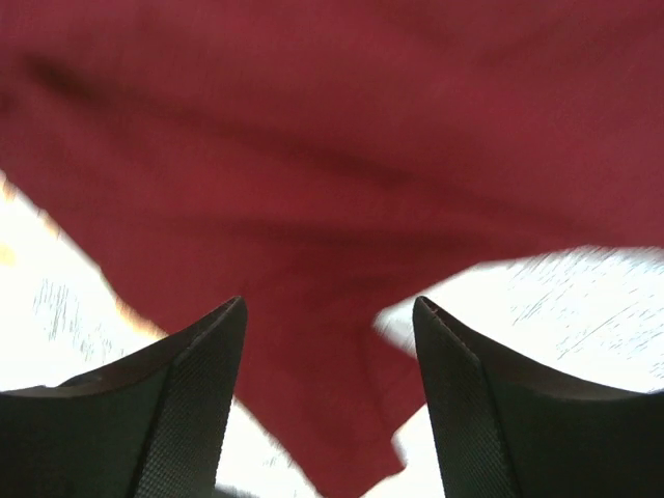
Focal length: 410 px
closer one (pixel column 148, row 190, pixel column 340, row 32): Pixel column 340, row 32.
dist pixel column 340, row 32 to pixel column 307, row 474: 9.9 in.
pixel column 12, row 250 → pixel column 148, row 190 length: 4.6 in.
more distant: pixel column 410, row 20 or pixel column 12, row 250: Pixel column 12, row 250.
